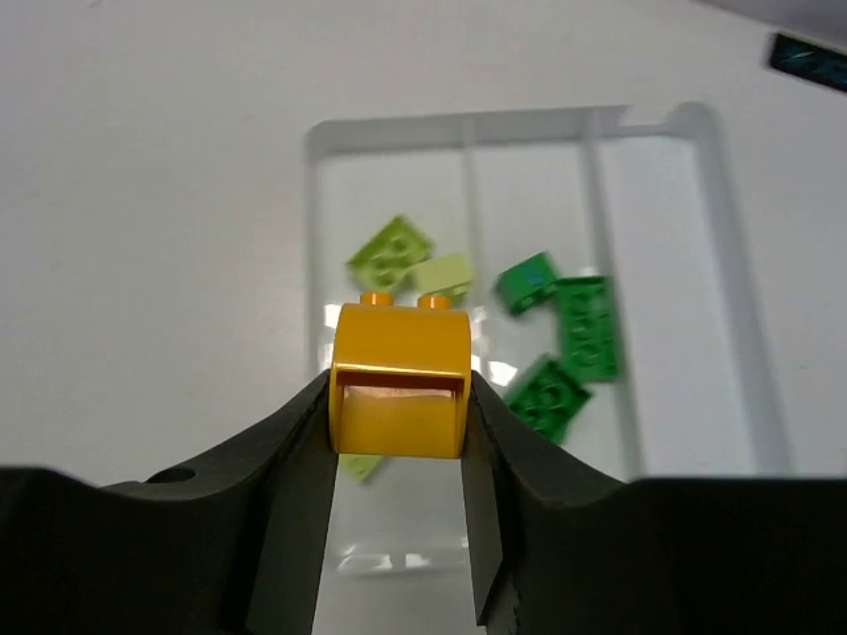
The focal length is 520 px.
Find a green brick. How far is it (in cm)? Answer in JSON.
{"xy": [380, 265], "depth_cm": 31.9}
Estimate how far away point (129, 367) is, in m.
0.32
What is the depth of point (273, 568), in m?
0.08
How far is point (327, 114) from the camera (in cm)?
36.1
